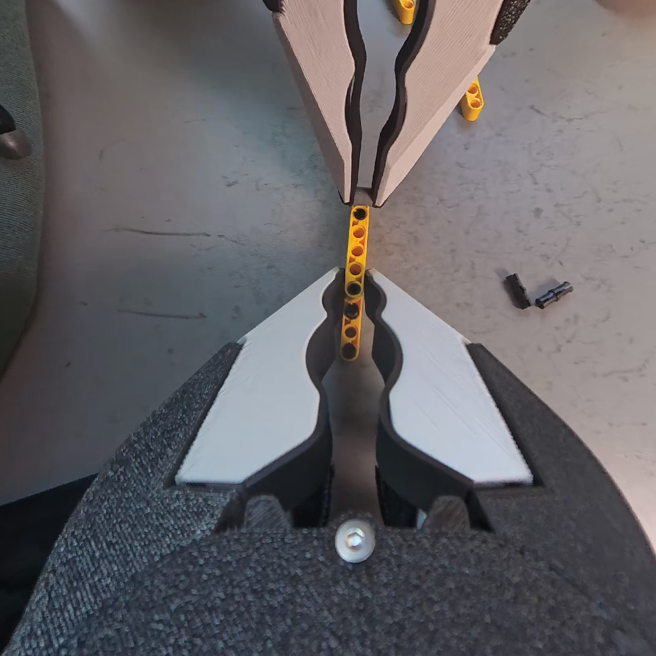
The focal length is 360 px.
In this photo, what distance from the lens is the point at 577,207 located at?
155mm

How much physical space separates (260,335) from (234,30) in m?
0.18

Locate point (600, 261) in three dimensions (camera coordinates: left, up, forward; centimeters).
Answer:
(-12.5, 3.0, 15.1)

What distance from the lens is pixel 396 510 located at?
0.14 m

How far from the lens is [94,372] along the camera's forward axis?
158 mm

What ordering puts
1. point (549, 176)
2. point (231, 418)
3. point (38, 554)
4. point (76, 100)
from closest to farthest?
point (231, 418), point (38, 554), point (549, 176), point (76, 100)

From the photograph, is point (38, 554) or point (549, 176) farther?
point (549, 176)

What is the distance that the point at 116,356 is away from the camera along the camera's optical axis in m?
0.16

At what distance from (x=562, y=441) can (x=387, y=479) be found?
0.04 metres

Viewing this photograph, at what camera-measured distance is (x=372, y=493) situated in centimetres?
14.3

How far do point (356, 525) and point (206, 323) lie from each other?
0.12 meters

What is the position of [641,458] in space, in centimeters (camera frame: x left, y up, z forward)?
(-12.8, -5.3, 13.7)

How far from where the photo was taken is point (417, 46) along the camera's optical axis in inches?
3.77

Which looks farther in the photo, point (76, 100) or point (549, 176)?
point (76, 100)

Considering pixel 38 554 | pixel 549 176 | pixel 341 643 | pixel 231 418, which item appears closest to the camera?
pixel 341 643

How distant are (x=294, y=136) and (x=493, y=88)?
0.341 ft

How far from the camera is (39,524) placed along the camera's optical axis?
13.2 cm

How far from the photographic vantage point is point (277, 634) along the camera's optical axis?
0.150 feet

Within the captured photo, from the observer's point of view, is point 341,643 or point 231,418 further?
point 231,418

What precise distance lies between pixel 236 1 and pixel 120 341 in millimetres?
184

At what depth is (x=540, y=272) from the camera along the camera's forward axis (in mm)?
152

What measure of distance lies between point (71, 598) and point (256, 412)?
0.120 feet

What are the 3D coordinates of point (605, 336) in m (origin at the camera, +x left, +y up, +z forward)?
(-0.122, -0.004, 0.145)
